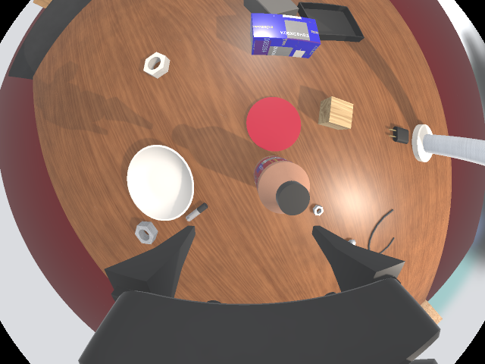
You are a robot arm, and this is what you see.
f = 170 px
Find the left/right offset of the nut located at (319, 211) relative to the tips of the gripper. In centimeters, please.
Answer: About 12.8 cm right, I think.
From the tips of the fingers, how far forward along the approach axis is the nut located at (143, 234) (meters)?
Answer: About 0.163 m along the axis.
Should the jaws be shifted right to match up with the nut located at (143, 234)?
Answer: no
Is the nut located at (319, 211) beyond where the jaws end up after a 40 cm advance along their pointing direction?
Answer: no
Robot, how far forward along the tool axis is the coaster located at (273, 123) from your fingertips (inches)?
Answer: Looks like 6.4 in.
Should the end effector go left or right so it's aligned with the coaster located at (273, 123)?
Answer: From what I can see, right.
